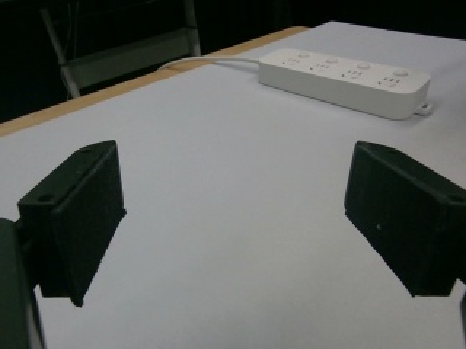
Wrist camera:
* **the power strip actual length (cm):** 20.0
